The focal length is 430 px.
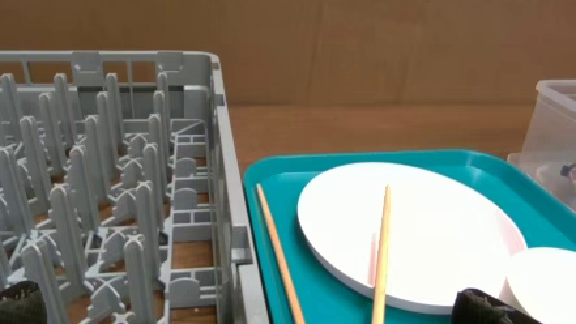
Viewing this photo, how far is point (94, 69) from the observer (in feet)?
1.536

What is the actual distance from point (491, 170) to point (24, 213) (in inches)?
18.60

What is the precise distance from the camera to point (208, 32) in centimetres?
55.8

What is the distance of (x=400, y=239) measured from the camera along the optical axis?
37.2 centimetres

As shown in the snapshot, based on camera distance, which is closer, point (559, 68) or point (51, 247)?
point (51, 247)

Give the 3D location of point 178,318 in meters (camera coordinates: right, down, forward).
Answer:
(-0.075, 0.106, 0.285)

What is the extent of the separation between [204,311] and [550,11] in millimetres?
647

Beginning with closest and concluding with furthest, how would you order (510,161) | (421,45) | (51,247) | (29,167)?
(51,247) → (29,167) → (510,161) → (421,45)

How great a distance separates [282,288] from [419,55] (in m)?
0.448

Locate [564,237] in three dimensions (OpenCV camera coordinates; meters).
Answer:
(0.253, 0.069, 0.411)

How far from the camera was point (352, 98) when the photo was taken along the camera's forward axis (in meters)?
0.651

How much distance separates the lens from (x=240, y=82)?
1.982ft

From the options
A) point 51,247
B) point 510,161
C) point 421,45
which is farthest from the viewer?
point 421,45

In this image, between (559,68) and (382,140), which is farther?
(559,68)

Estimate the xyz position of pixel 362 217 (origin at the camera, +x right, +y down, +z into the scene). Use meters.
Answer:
(0.066, 0.050, 0.393)

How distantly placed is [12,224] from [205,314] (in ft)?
0.564

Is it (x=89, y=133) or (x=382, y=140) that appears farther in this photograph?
(x=382, y=140)

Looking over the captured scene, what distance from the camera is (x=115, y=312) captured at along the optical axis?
0.276 metres

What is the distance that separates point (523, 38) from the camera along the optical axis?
657 millimetres

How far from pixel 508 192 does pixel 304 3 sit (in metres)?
0.335

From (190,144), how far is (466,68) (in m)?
0.446

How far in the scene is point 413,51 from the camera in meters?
0.632

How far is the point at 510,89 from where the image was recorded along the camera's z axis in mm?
700
